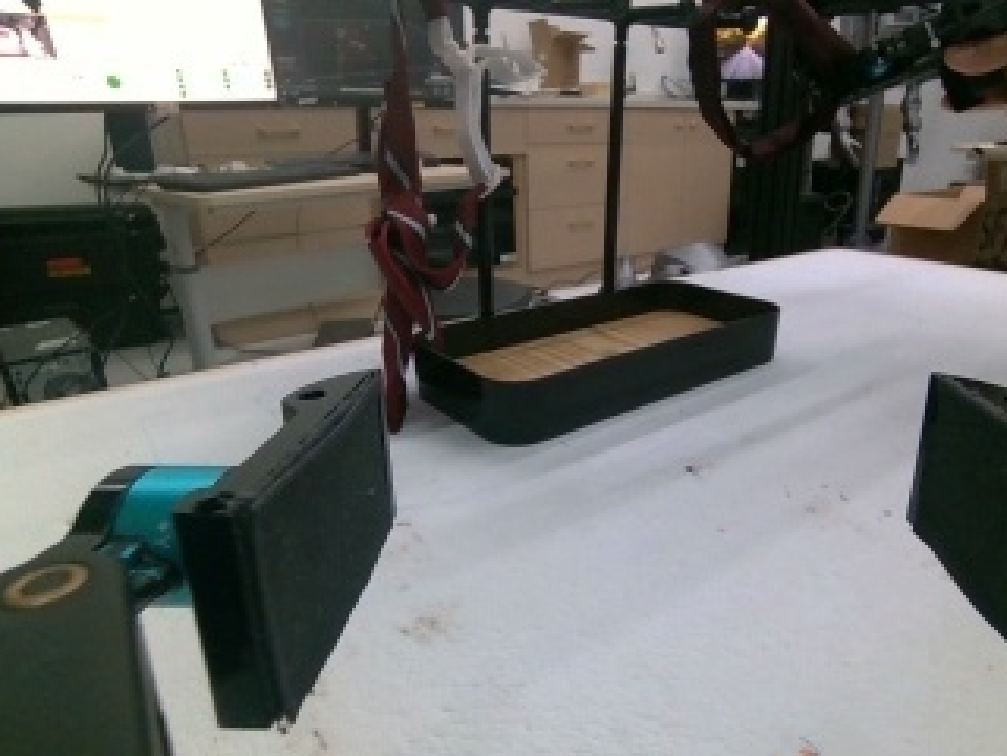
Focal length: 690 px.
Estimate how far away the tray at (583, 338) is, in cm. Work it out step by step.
Physical span ≈ 19.8 cm
Opposite edges: (424, 398), (775, 324)
Apparent span = √((775 − 424)² + (398 − 324)²) = 359 px
Distance = focal length × physical span ÷ apparent span = 690 × 19.8 ÷ 359 = 38.1 cm
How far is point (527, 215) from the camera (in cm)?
291.9
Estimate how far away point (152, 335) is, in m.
2.433
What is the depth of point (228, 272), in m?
1.696
